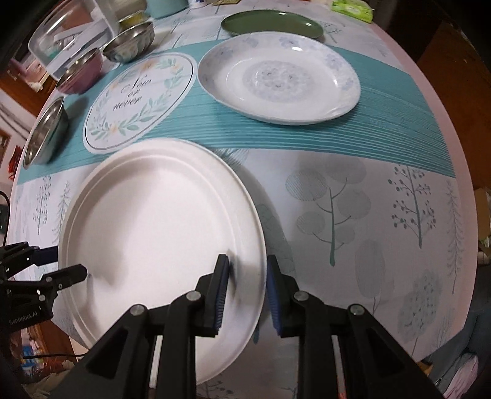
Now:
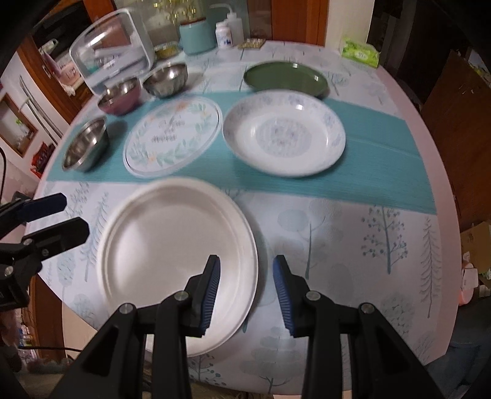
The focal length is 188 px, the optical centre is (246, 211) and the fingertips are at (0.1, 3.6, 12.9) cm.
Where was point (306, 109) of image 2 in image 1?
[303, 51]
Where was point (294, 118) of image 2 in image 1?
[289, 61]
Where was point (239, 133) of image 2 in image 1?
[221, 79]
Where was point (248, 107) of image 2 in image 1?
[229, 51]
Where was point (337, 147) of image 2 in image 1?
[351, 91]
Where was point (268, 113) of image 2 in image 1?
[255, 56]
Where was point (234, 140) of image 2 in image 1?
[214, 86]
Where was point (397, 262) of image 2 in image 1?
[428, 234]
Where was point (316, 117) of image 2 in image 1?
[316, 59]
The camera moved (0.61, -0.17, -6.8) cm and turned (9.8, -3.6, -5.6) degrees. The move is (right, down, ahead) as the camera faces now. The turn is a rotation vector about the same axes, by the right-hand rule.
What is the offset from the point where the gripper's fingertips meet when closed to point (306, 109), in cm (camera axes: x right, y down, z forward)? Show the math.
In image 1: (303, 51)
Lens distortion: too large to triangulate
Depth by eye ≈ 26.6 cm
Right of the camera ≈ 10.0 cm
Down from the camera ≈ -16.8 cm
From the fingertips = (right, down, depth) - fingertips = (10.0, -16.8, 26.6) - (0.1, 3.6, 12.9) = (9.9, -20.4, 13.7) cm
If I closed now, would that point be between the fingertips? no
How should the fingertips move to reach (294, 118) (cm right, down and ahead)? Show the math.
In image 1: (289, 61)
Lens distortion: too large to triangulate
Depth by eye ≈ 27.1 cm
Right of the camera ≈ 7.8 cm
Down from the camera ≈ -15.0 cm
From the fingertips = (right, down, depth) - fingertips = (7.8, -15.0, 27.1) - (0.1, 3.6, 12.9) = (7.7, -18.6, 14.2) cm
If I closed now, would that point be between the fingertips? no
